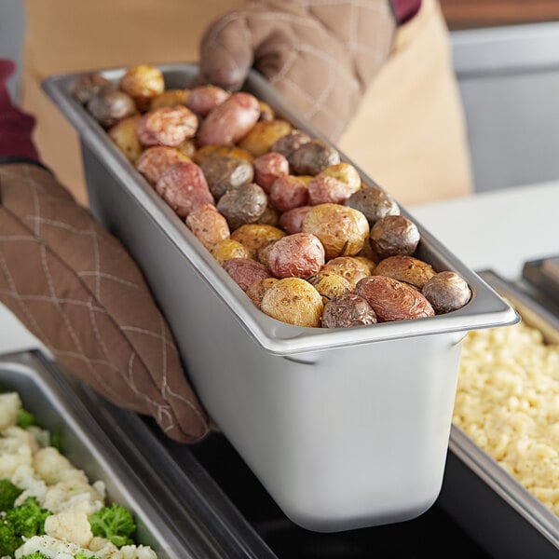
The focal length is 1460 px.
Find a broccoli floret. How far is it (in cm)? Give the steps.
Location: (114, 524)
Edges: (92, 515), (132, 533)
Size in pixels = √((132 − 92)² + (533 − 515)²) = 44 px
Actual size ≈ 3.0 cm
Distance from the camera = focal length × actual size / size in pixels = 1460 × 3.0 / 44 = 99.5 cm
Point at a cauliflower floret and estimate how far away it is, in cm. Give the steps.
Location: (73, 497)
Edges: (45, 497), (103, 500)
Size in pixels = √((103 − 45)² + (500 − 497)²) = 58 px
Actual size ≈ 4.2 cm
Distance from the camera = focal length × actual size / size in pixels = 1460 × 4.2 / 58 = 105.7 cm
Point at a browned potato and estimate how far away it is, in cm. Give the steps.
Location: (393, 299)
Edges: (357, 285), (433, 315)
Size in pixels = √((433 − 357)² + (315 − 285)²) = 82 px
Actual size ≈ 5.0 cm
Distance from the camera = focal length × actual size / size in pixels = 1460 × 5.0 / 82 = 89.0 cm
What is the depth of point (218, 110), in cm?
110.8
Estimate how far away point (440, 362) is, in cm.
90.1
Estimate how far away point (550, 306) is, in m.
1.31
